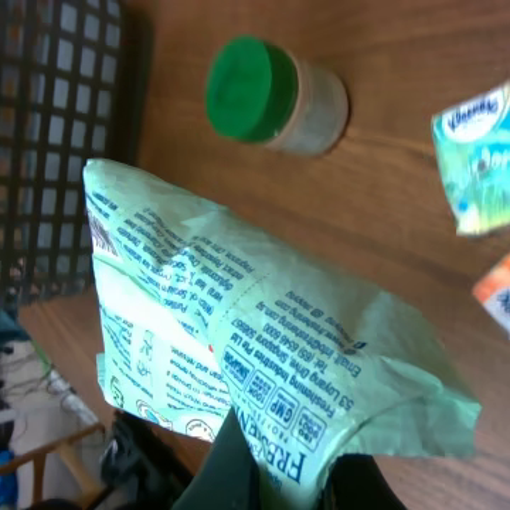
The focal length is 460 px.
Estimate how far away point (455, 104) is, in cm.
29.0
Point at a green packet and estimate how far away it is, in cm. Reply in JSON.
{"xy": [244, 326], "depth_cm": 8.2}
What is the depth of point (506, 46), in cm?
26.9
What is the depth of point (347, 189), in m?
0.344
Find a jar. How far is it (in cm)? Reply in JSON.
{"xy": [275, 99], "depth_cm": 28.4}
